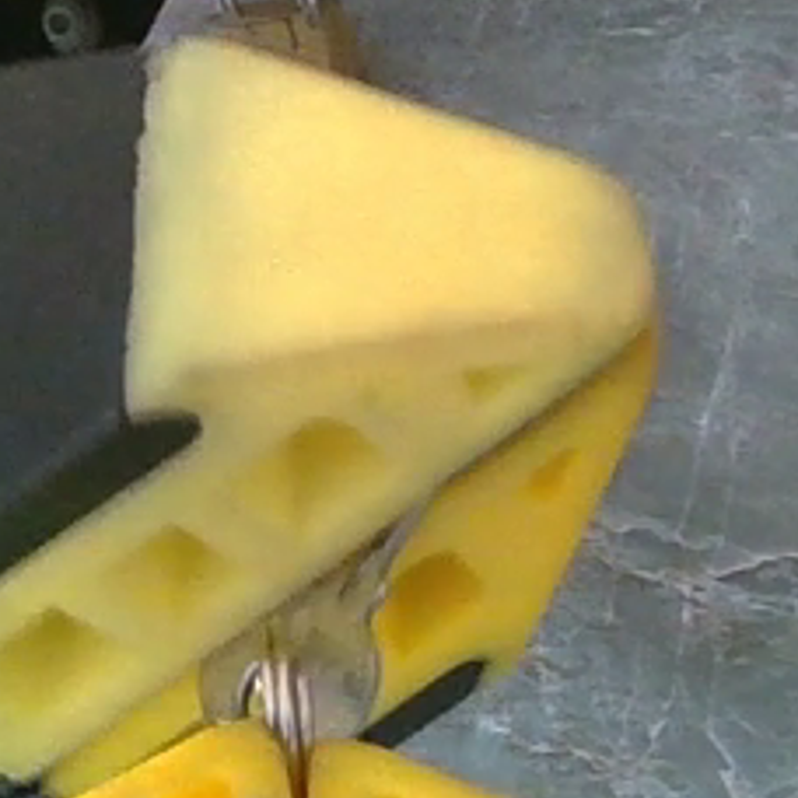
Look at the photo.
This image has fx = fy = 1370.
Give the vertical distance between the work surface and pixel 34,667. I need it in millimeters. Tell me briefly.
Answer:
Pixel 34,667 is 126 millimetres above the work surface.
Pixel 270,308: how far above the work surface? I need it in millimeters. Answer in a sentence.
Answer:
Measured up from the work surface, pixel 270,308 is at 132 millimetres.
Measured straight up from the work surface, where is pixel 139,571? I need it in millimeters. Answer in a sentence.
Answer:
Relative to the work surface, the height of pixel 139,571 is 127 millimetres.
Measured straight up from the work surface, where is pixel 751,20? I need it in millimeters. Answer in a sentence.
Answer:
Relative to the work surface, the height of pixel 751,20 is 0 millimetres.
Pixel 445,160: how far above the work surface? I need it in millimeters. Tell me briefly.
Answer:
Pixel 445,160 is 119 millimetres above the work surface.
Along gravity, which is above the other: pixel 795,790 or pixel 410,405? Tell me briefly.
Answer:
Of pixel 795,790 and pixel 410,405, pixel 410,405 is higher.
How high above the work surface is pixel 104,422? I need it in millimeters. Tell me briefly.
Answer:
Pixel 104,422 is 139 millimetres above the work surface.
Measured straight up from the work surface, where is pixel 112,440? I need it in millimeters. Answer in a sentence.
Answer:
Relative to the work surface, the height of pixel 112,440 is 138 millimetres.
